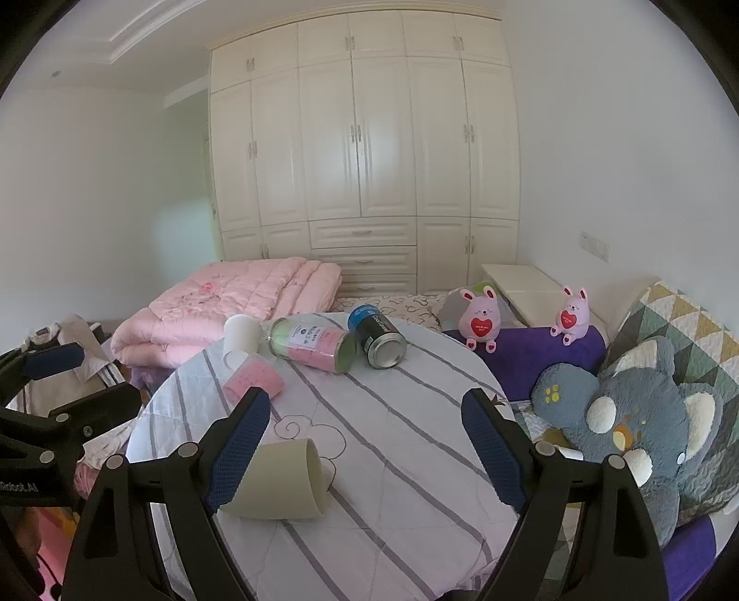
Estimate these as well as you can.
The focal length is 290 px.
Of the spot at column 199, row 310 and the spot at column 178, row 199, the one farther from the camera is the spot at column 178, row 199.
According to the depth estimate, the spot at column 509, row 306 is 4 ft from the camera.
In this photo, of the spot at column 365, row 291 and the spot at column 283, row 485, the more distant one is the spot at column 365, row 291.
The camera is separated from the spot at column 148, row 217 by 7 ft.
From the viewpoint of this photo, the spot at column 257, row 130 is 6 ft away.
